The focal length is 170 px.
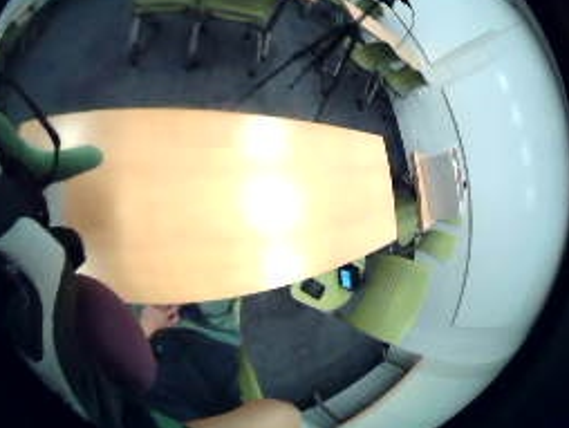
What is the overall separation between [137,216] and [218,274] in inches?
8.49

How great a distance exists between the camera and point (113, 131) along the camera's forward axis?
0.718 ft

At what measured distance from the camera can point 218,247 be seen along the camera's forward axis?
13.98 inches

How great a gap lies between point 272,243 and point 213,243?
0.14 m

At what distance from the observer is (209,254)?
34.6 centimetres

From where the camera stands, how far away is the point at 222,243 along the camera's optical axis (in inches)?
14.15

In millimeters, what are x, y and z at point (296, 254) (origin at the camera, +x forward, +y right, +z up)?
(458, 34, -109)

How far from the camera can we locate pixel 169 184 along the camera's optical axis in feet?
0.97

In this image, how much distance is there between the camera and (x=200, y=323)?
18.49 inches

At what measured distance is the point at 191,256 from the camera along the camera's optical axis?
0.33m

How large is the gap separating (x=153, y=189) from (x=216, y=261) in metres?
0.21

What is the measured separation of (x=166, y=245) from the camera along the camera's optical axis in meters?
0.30

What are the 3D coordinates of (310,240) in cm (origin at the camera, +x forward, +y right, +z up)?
(47.7, 7.3, -7.6)

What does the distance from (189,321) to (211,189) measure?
45.5 cm

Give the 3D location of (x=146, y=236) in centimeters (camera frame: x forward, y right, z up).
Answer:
(27.8, -27.9, -5.5)

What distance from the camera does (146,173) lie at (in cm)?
27.1

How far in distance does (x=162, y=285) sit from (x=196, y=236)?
13.8 cm

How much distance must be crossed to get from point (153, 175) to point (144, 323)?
1.520ft
